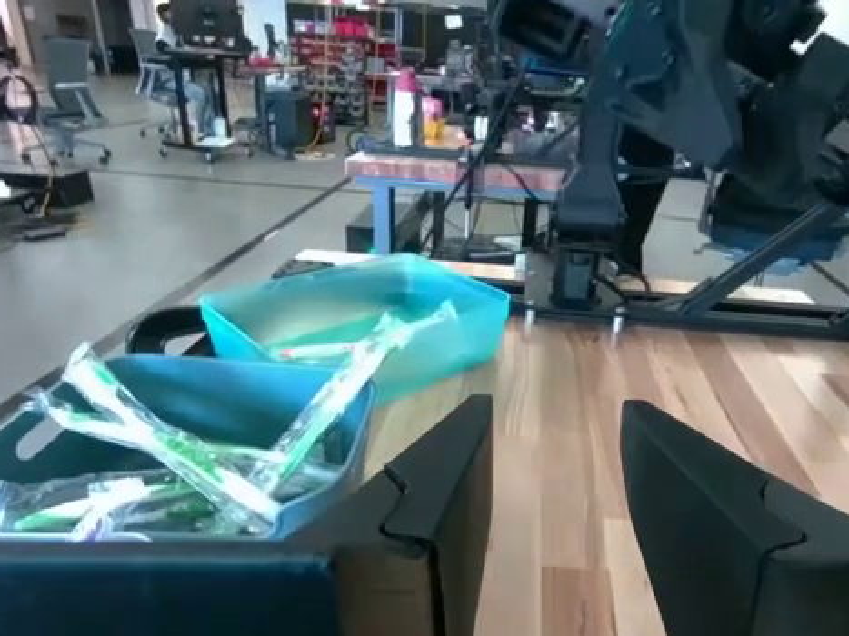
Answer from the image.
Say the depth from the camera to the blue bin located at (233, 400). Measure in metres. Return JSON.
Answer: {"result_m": 0.432}
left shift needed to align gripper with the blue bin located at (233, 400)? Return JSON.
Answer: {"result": true}
